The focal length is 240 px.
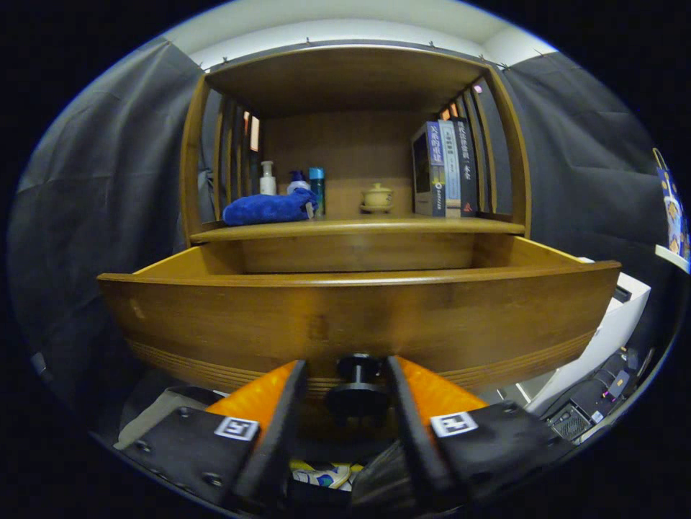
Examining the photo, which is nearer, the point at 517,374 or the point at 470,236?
the point at 517,374

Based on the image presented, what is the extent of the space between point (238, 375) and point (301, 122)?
2.548 feet

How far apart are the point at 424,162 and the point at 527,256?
36.3 centimetres

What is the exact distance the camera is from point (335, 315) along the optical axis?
0.451 ft

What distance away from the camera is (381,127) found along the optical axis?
633 mm

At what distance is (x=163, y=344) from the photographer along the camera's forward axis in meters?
0.162

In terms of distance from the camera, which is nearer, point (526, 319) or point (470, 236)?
point (526, 319)

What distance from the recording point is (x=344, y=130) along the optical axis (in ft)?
2.125

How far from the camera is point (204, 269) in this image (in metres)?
0.310

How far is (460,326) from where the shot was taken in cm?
13.6

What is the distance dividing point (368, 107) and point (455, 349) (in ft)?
2.423

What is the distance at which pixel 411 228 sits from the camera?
30.4cm

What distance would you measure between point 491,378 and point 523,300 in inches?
3.34

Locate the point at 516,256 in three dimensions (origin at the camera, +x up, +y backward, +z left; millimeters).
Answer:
(8, -272, -243)

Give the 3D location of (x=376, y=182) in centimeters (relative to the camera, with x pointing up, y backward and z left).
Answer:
(27.3, -68.5, -9.5)

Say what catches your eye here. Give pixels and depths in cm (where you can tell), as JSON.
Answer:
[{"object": "white box", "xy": [607, 331]}, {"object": "blue cloth", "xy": [268, 207], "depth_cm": 42.9}, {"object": "small lidded cup", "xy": [377, 196], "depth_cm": 60.2}, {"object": "white pump bottle", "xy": [268, 178], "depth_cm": 62.0}, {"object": "countertop", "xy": [384, 227], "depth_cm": 30.5}, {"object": "wooden drawer", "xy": [355, 317], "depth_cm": 13.7}]

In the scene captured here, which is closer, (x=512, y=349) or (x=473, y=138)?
(x=512, y=349)

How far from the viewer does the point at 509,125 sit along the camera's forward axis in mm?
275
